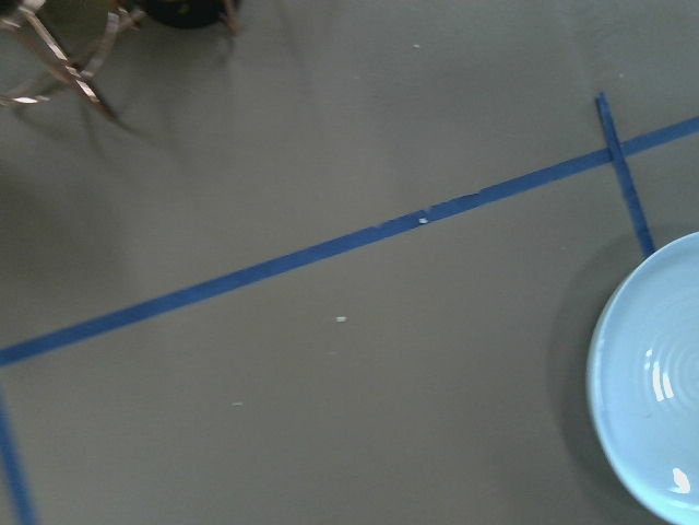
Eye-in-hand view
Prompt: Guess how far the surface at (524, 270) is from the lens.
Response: About 32.0 centimetres.

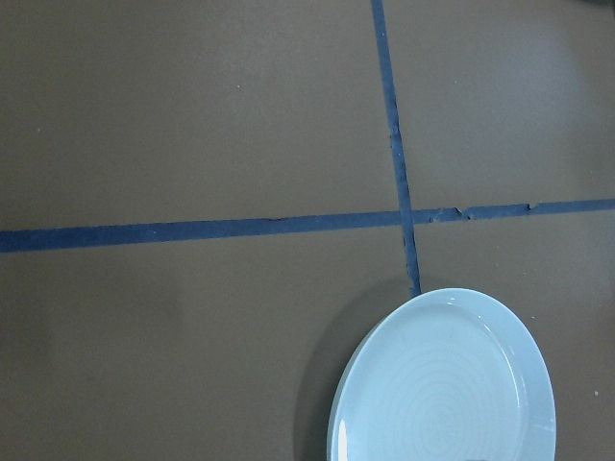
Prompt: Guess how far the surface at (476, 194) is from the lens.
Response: About 33.8 centimetres.

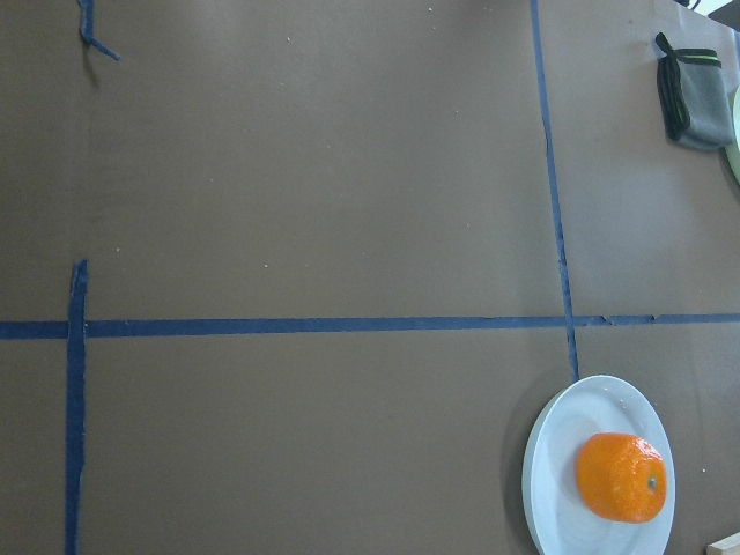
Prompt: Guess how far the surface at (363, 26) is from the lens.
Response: About 43.3 centimetres.

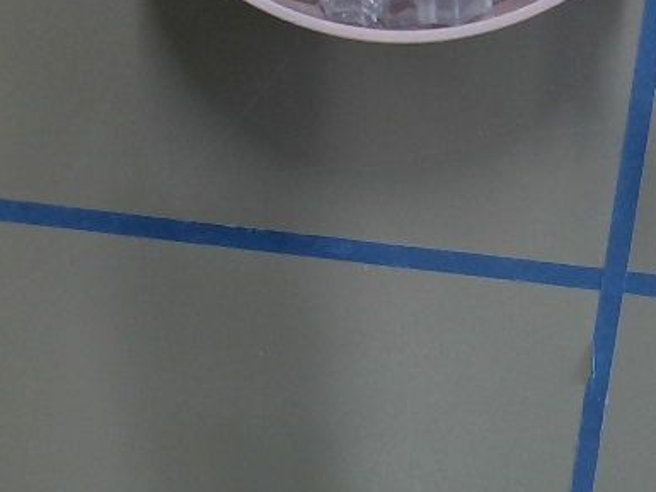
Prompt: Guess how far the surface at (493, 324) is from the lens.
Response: About 34.5 centimetres.

